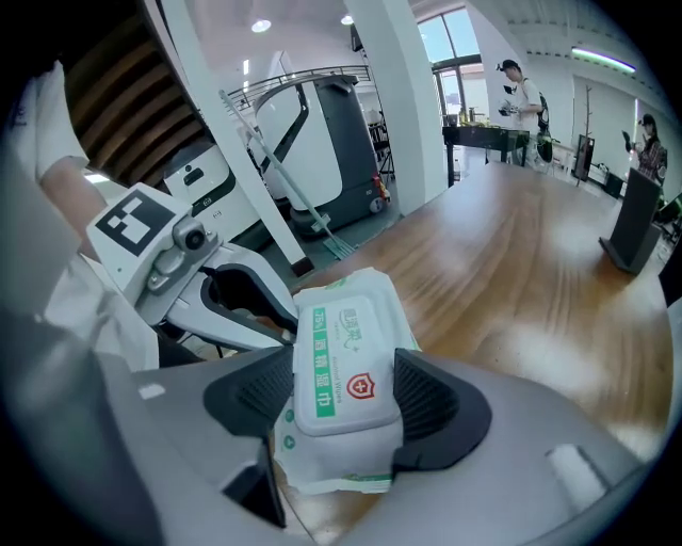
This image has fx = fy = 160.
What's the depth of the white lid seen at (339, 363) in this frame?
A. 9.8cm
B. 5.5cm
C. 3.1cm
A.
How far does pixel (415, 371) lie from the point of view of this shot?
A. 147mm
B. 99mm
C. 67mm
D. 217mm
C.
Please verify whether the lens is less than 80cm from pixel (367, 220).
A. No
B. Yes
A.
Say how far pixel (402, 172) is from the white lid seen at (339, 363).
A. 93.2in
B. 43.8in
B.
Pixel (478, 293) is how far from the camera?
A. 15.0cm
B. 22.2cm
A.
